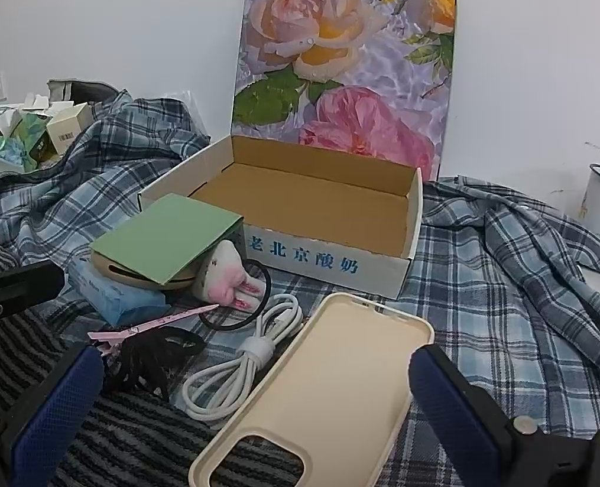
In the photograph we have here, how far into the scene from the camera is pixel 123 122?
0.446m

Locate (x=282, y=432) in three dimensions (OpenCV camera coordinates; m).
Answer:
(-0.006, 0.089, 0.154)

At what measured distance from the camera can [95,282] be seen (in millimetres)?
209

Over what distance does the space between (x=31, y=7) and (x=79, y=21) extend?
219mm

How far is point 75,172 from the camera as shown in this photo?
39.5 cm

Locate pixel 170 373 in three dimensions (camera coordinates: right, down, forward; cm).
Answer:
(-7.4, 7.7, 19.4)

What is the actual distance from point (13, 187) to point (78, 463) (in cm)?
40.6

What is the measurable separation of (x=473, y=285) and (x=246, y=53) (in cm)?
41.6

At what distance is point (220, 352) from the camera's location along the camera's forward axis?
0.709ft

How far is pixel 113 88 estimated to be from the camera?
0.563 m

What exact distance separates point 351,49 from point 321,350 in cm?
37.8

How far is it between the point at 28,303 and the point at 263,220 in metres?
0.246

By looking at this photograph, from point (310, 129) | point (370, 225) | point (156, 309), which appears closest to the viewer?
point (156, 309)

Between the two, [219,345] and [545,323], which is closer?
[219,345]

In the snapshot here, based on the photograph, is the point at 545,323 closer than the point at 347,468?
No

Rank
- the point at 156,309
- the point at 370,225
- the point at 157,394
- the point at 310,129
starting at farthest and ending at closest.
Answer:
the point at 310,129
the point at 370,225
the point at 156,309
the point at 157,394

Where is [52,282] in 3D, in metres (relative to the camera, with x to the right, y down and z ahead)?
(-0.108, 0.018, 0.134)

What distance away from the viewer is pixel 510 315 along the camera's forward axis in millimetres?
248

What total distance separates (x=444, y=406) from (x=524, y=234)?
0.290 meters

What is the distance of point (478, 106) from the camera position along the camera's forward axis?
0.431m

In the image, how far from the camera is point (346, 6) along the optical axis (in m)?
0.397

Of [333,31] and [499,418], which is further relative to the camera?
[333,31]

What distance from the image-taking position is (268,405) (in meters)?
0.166
